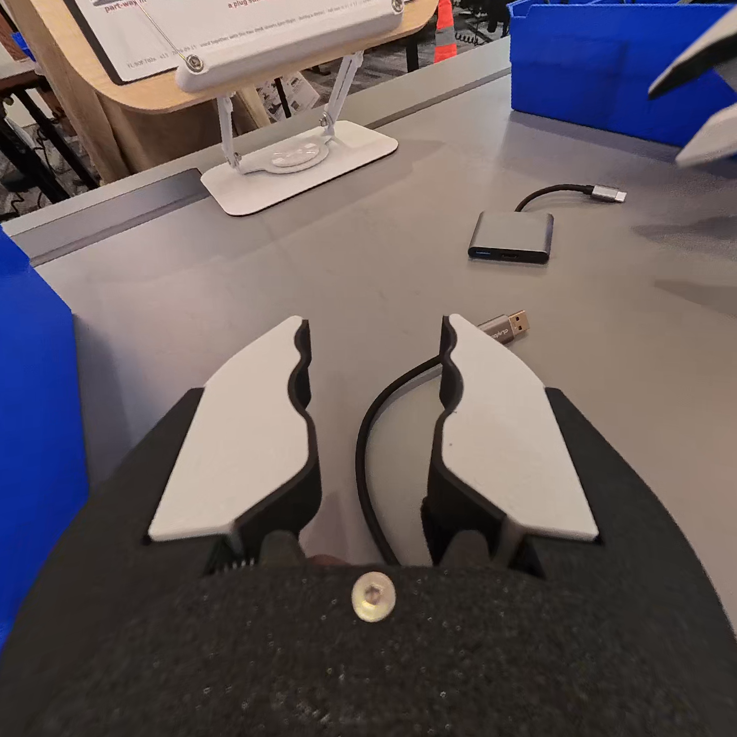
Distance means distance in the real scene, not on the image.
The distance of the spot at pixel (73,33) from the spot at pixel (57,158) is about 341.9 centimeters.
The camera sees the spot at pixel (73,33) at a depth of 24.7 centimeters.
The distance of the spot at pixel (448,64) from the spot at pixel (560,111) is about 34.6 centimeters.
